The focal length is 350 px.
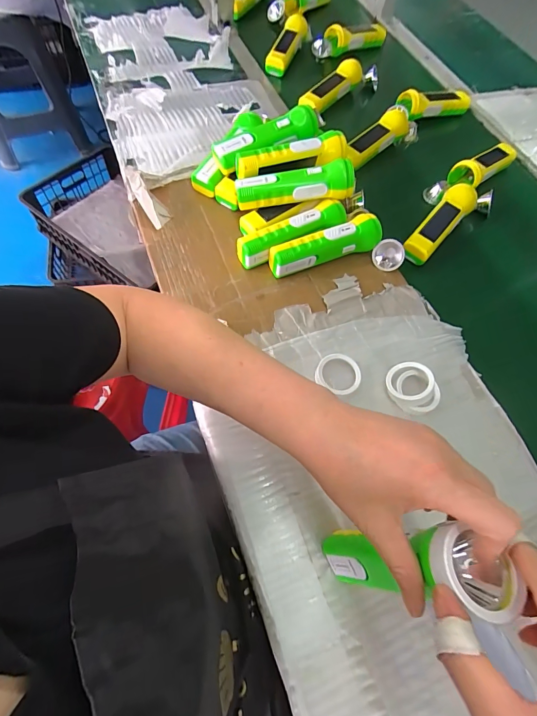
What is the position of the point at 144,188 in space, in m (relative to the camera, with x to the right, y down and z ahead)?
(-0.168, -0.228, 0.476)

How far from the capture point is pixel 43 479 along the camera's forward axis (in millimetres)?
185

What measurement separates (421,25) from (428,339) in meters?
0.762

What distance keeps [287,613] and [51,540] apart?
0.249 meters

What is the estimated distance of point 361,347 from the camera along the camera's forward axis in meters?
0.446

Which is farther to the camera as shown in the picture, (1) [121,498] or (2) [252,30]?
(2) [252,30]

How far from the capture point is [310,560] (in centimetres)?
34.1

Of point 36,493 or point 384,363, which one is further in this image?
point 384,363

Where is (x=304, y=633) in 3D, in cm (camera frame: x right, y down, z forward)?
(3.2, 24.8, 31.7)

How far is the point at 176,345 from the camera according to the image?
11.23 inches

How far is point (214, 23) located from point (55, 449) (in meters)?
0.825

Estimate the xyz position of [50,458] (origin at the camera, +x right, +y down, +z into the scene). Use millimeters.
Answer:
(-121, 56, 195)

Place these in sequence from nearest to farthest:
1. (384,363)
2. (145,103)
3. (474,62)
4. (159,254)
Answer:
(384,363)
(159,254)
(145,103)
(474,62)

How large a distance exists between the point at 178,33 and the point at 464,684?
0.928m

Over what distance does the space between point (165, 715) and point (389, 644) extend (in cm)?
24.2

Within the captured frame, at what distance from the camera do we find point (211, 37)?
64.5 centimetres

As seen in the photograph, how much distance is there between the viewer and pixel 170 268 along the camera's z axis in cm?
48.3

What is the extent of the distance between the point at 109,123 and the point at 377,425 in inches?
24.80

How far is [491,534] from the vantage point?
0.183 metres

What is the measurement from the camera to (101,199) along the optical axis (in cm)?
121.6

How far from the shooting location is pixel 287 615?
323mm

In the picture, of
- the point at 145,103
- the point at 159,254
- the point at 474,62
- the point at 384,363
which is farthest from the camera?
the point at 474,62
